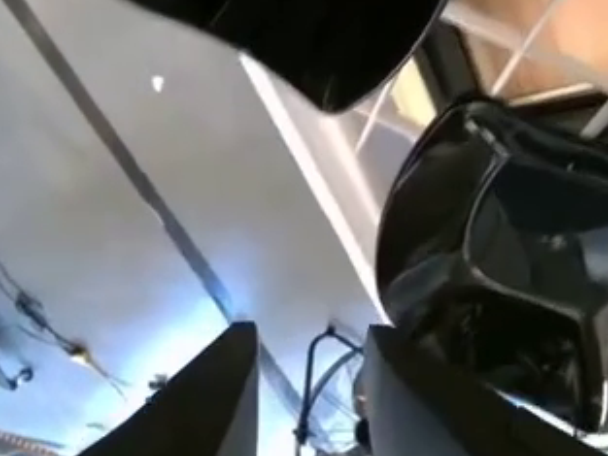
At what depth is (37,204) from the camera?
2.208 meters

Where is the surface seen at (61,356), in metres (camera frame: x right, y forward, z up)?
(-1.196, 3.002, -0.631)

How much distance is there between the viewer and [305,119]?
179mm

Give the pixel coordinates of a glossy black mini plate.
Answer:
(572, 272)

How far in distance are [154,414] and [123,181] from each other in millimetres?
1941

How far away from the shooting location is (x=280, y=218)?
1775 millimetres

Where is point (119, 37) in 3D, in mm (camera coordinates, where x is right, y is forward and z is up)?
(-465, 1568, 477)

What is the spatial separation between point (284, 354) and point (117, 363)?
102.3cm

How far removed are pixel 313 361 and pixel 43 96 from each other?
1.188 metres

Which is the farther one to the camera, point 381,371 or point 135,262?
point 135,262

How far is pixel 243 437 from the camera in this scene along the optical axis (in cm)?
7.6

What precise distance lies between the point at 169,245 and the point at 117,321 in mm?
685

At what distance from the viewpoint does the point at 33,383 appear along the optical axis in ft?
11.146

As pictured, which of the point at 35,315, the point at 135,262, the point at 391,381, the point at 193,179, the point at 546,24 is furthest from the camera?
the point at 35,315

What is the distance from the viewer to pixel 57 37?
5.380 feet

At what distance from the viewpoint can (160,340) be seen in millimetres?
2535

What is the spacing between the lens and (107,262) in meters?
2.291

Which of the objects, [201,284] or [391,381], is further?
[201,284]
